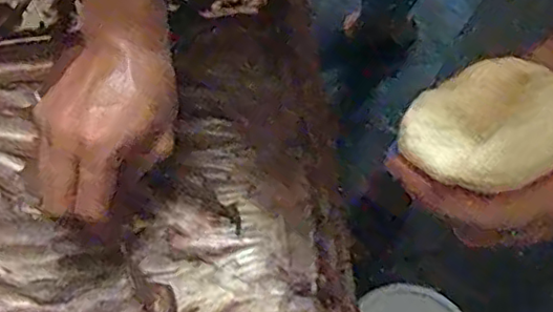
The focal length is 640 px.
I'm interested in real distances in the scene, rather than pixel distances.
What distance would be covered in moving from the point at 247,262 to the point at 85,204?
12.5 centimetres

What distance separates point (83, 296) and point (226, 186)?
0.128 meters

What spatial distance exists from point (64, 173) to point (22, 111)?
13.6cm

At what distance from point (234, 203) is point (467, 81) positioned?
222 mm

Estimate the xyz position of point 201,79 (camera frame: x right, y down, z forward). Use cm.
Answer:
(-5.9, -6.0, 50.1)

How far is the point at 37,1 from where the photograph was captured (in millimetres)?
468

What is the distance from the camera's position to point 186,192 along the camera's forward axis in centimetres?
46.7

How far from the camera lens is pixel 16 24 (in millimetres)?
484

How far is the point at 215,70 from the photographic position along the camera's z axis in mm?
505

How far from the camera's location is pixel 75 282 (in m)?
0.443

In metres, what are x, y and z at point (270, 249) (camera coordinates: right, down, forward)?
(-0.005, 0.066, 0.455)

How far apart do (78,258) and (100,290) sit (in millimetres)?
29

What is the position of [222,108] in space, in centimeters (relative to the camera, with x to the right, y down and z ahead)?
(-4.2, -3.7, 49.7)

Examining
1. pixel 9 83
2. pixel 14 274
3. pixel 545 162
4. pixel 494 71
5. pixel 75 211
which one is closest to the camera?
pixel 545 162

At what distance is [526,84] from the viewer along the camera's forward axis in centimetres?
27.1

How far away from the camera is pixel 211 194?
46.7 centimetres

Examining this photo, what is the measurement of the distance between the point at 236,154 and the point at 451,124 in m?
0.229

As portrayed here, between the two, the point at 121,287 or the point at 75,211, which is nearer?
the point at 75,211

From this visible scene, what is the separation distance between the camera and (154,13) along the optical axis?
0.403 m

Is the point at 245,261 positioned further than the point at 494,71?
Yes

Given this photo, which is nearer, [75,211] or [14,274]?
[75,211]

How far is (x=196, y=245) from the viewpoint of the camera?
453 mm

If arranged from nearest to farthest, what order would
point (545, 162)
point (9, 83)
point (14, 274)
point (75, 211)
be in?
point (545, 162)
point (75, 211)
point (14, 274)
point (9, 83)
